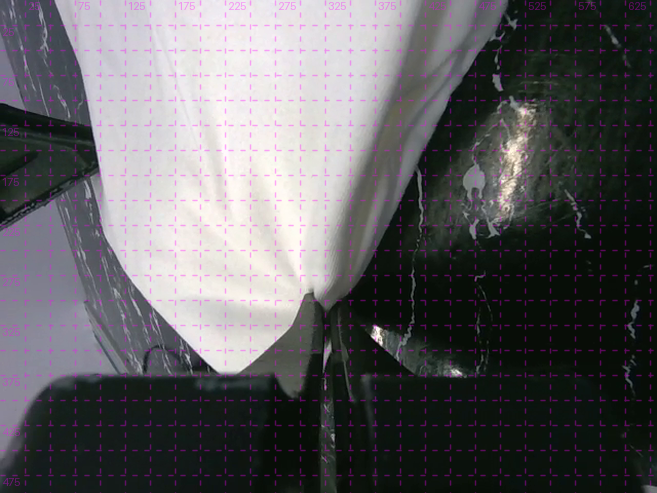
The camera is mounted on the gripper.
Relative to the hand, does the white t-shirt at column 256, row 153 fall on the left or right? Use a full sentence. To center on the white t-shirt at column 256, row 153, the arm must translate left.
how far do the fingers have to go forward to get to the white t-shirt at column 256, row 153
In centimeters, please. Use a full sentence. Depth-wise, along the approach, the white t-shirt at column 256, row 153 lies in front of the fingers by 3.3 centimetres.
